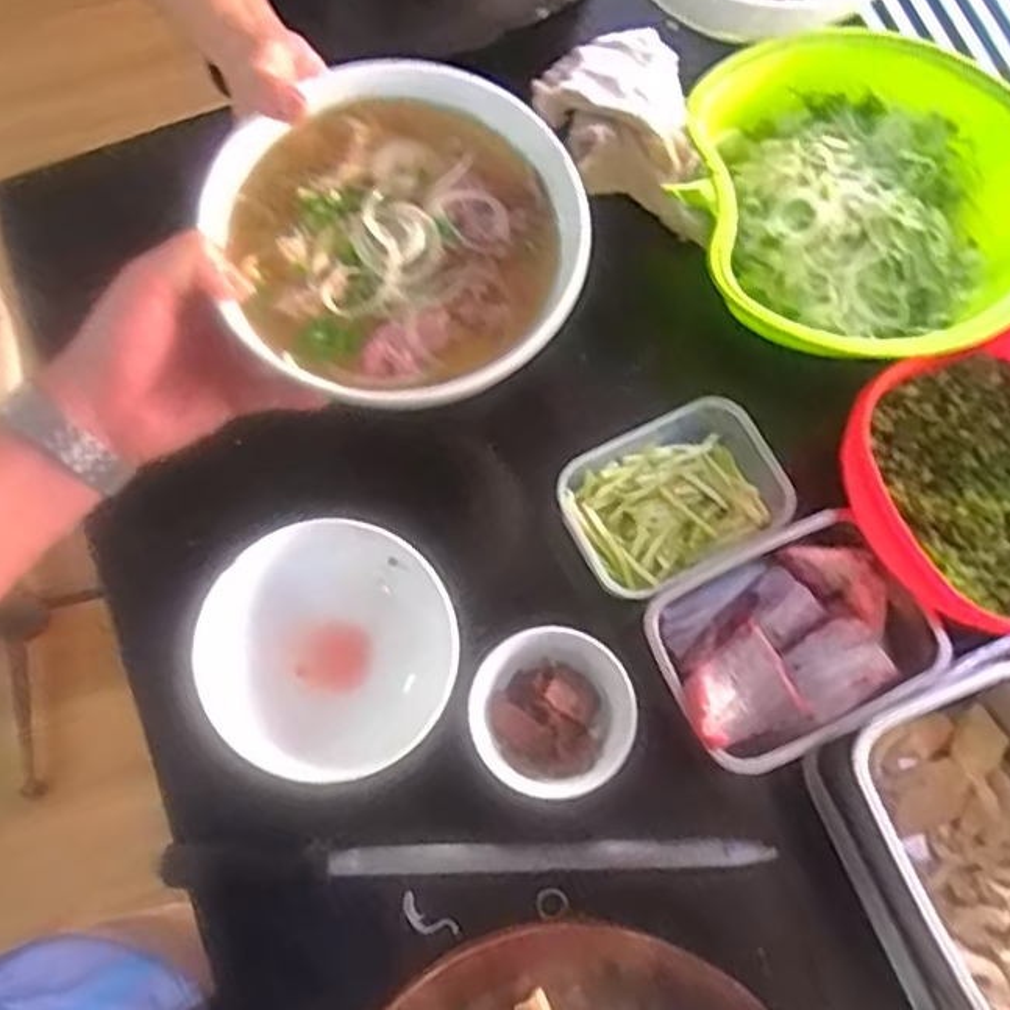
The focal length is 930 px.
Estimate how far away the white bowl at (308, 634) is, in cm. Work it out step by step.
Edge pixels: (191, 650), (460, 650)
True size parallel to the image plane ≈ 18.4 cm
Apparent size = 460 - 191 = 269 px
Depth = focal length · true size / apparent size = 930 · 18.4 / 269 = 63.6 cm
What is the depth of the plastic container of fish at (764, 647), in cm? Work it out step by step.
Edge pixels: (699, 743), (932, 612)
True size parallel to the image plane ≈ 18.3 cm
Apparent size = √((932 - 699)² + (743 - 612)²) = 267 px
Depth = focal length · true size / apparent size = 930 · 18.3 / 267 = 63.7 cm
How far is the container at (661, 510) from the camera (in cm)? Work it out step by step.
Edge pixels: (577, 547), (768, 445)
True size parallel to the image plane ≈ 15.6 cm
Apparent size = √((768 - 577)² + (547 - 445)²) = 217 px
Depth = focal length · true size / apparent size = 930 · 15.6 / 217 = 66.9 cm
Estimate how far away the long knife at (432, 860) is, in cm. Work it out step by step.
Edge pixels: (159, 868), (774, 860)
True size parallel to the image plane ≈ 41.1 cm
Apparent size = √((774 - 159)² + (868 - 860)²) = 615 px
Depth = focal length · true size / apparent size = 930 · 41.1 / 615 = 62.2 cm
